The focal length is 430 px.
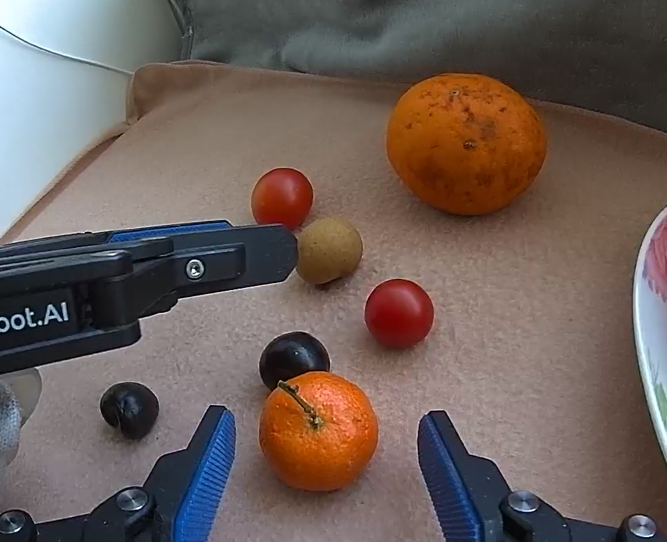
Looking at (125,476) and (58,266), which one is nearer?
(58,266)

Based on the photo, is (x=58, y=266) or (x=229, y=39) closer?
(x=58, y=266)

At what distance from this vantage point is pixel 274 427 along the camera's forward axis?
11.5cm

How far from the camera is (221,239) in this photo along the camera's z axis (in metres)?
0.121

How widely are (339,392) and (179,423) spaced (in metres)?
0.074

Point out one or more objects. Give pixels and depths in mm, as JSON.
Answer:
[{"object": "dark plum", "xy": [294, 358], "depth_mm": 143}, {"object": "small mandarin", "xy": [318, 430], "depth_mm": 112}, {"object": "floral plate", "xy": [666, 427], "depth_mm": 82}, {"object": "speckled orange", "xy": [466, 143], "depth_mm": 161}, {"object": "white wall", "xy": [43, 12], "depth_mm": 258}]

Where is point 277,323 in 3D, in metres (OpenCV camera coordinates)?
(-0.023, 0.022, 0.175)

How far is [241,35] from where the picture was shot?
1.101ft

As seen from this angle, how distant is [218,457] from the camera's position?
0.099m

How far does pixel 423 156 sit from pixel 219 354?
119 mm

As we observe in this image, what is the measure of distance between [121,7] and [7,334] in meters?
0.399

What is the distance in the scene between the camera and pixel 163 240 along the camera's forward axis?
101 mm

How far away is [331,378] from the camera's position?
0.407 ft

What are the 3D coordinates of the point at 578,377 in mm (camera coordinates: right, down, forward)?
(86, 35, 128)

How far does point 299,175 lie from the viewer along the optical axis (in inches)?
8.13

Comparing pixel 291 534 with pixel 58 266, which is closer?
pixel 58 266

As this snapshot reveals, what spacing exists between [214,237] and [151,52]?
0.357 meters

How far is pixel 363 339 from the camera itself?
160 mm
